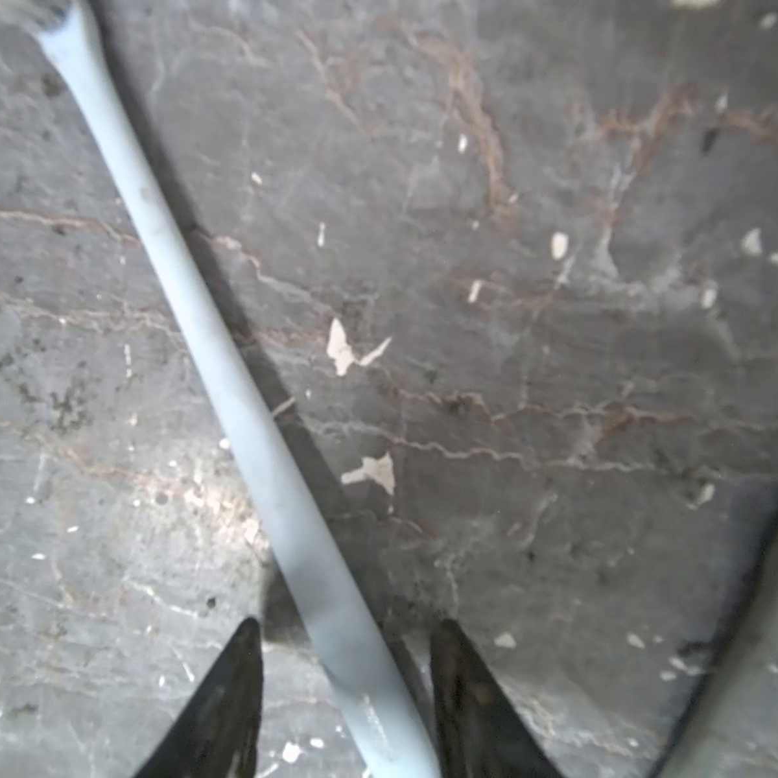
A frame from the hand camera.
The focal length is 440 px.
Determine if the end effector, advanced 1 in along its pointing direction, would still be short of the pale blue toothbrush at (226,377).
=> No
how much do we translate the arm in the plane at right angles to the fingers to target the pale blue toothbrush at (226,377)
I need it in inches. Leave out the unit. Positive means right and up.
=> [-1.0, 2.1]
